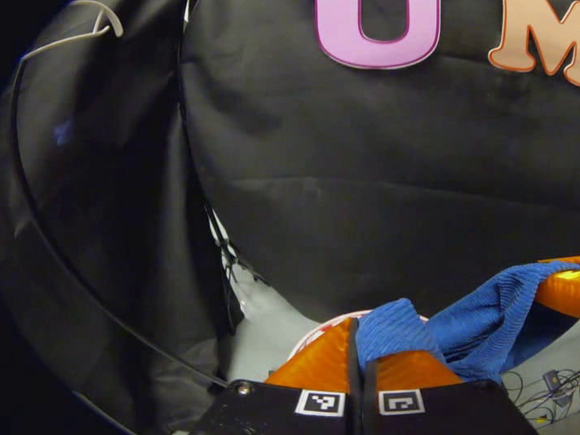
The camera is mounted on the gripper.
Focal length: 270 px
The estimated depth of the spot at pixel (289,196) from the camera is 57.0 centimetres.
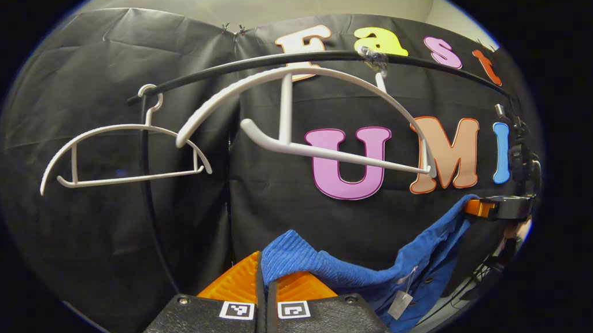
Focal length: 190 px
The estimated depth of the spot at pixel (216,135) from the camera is 66.7 centimetres.
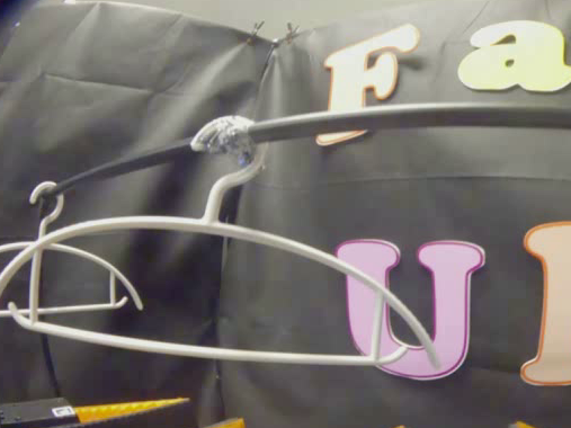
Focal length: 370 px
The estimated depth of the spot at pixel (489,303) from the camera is 47.4 centimetres.
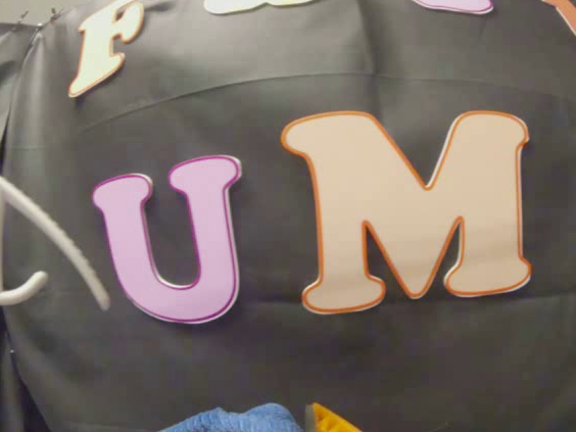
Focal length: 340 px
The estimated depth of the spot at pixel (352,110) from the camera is 41.9 centimetres.
